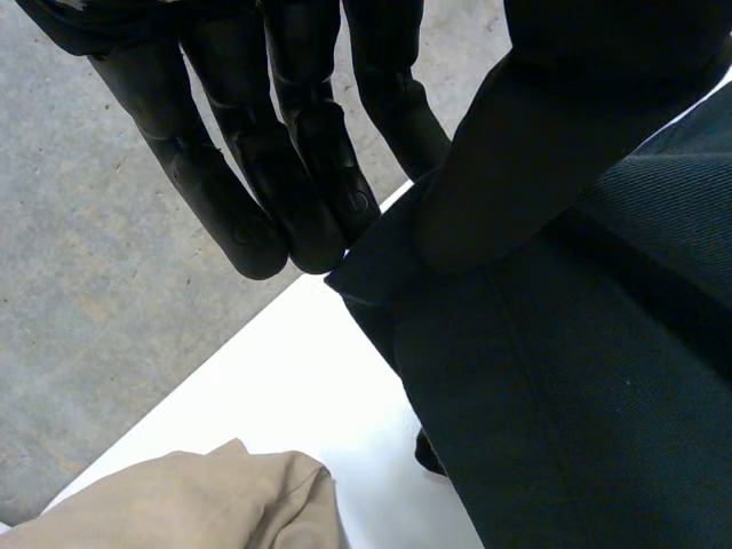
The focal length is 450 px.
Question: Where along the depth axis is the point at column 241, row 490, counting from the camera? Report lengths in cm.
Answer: 25.4cm

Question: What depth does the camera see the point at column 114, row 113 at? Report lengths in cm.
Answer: 52.3cm

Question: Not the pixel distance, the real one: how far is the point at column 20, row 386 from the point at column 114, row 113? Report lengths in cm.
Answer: 34.7cm

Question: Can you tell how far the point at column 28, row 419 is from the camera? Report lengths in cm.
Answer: 54.8cm

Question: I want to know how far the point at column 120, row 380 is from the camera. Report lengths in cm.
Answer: 58.8cm

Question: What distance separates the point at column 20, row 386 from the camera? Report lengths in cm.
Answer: 53.8cm

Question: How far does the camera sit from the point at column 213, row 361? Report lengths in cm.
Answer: 61.4cm

